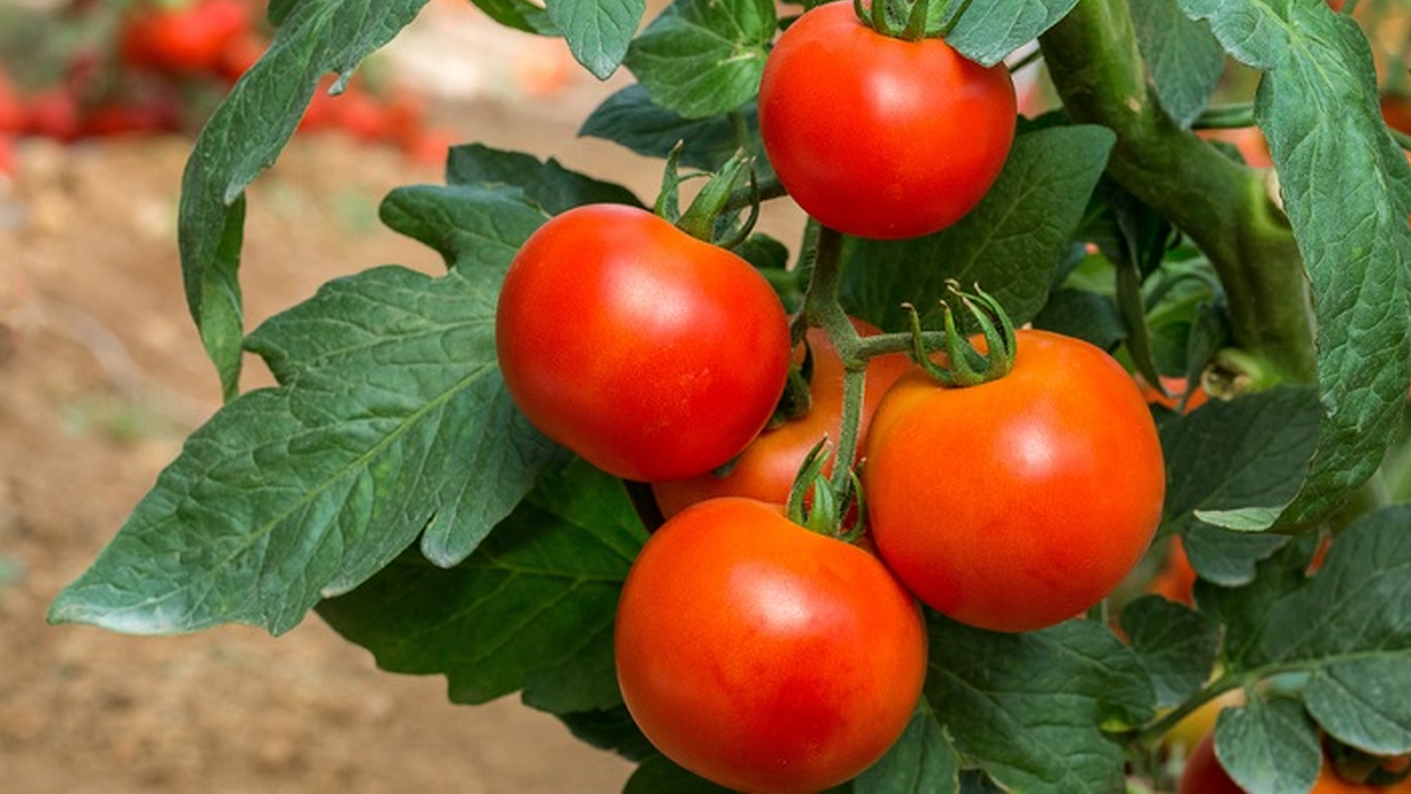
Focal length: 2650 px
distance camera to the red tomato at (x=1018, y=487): 0.627 m
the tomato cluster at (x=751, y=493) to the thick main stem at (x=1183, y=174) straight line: 0.166 m
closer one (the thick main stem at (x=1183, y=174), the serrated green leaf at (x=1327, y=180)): The serrated green leaf
